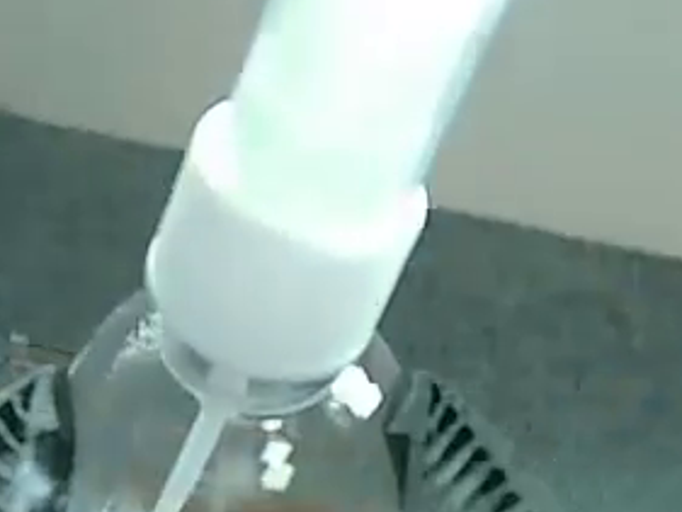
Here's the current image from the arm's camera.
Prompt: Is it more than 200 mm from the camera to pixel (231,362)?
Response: No

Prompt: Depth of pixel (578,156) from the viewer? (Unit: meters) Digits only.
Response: 0.402

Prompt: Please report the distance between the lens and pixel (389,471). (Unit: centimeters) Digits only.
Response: 11.8

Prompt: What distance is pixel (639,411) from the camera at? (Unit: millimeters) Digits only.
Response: 382

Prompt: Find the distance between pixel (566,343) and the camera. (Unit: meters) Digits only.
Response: 0.396

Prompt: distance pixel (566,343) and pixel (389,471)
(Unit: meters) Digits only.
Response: 0.288

